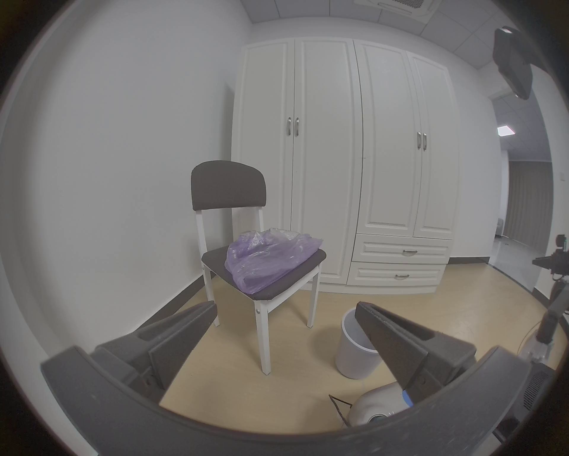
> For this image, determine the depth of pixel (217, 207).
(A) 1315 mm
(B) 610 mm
B
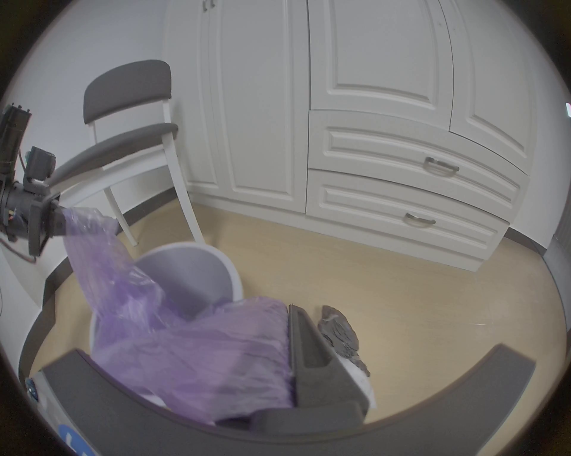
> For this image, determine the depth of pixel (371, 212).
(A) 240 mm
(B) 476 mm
B
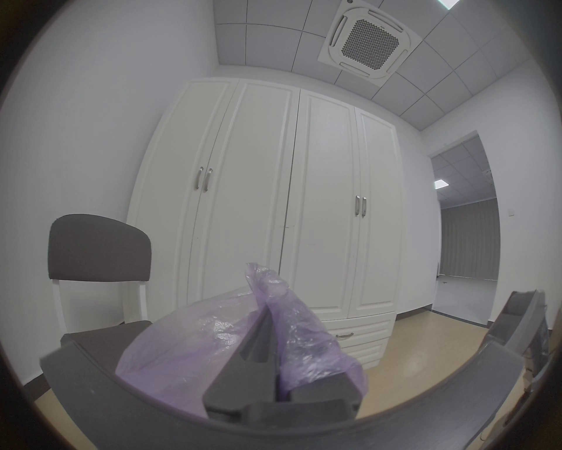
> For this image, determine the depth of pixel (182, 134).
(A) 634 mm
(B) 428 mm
A
